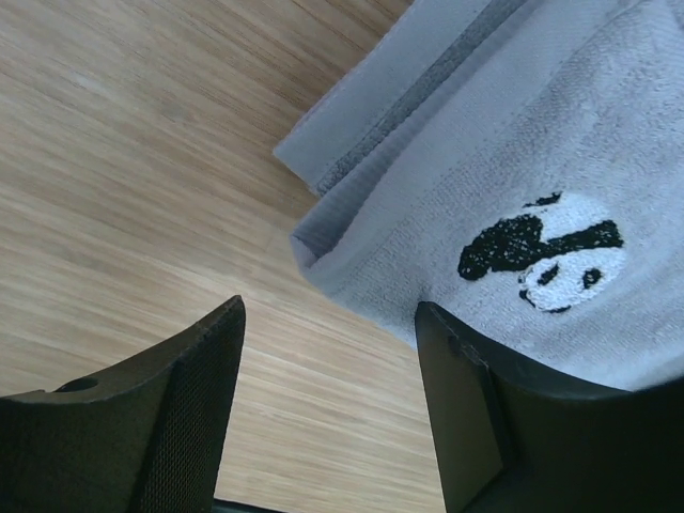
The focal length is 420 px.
The distance between the lens and the surface at (357,352) is 193mm.
With the stitched panda at (540,251) set to zero depth, the surface at (621,326) sits at 23mm.
From the camera's viewpoint, the farther of the surface at (644,245) and the surface at (351,33) is the surface at (644,245).
The depth of the surface at (649,20) is 106mm.
The surface at (76,50) lies at roughly 113mm from the camera.
In this image, the depth of the surface at (518,167) is roughly 126mm.
The Euclidean distance from the stitched panda at (540,251) to the surface at (621,326) measures 58mm.
